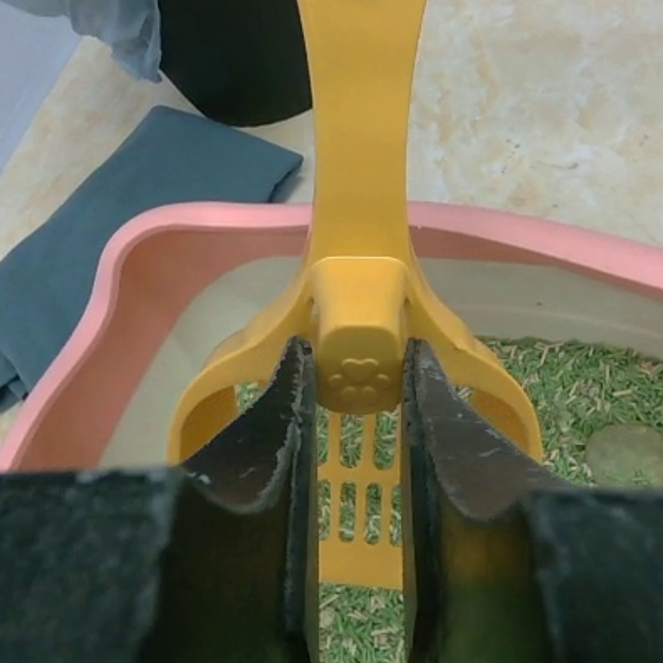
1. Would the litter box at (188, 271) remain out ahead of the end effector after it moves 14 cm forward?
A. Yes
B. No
B
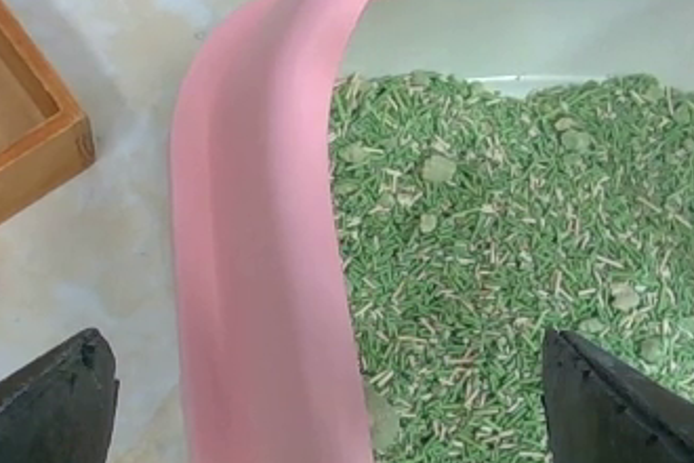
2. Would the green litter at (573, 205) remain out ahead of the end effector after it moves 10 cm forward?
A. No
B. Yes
B
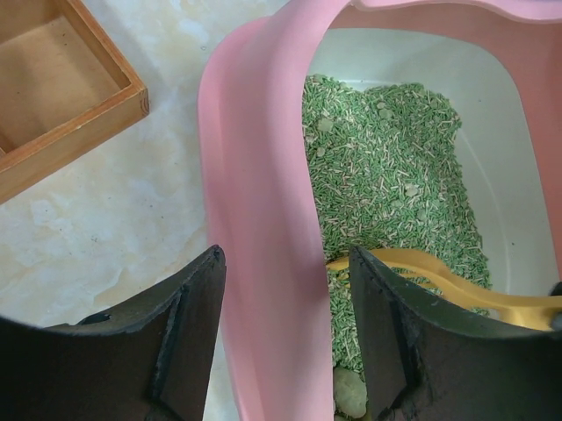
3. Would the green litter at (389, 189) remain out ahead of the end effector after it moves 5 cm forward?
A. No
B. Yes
B
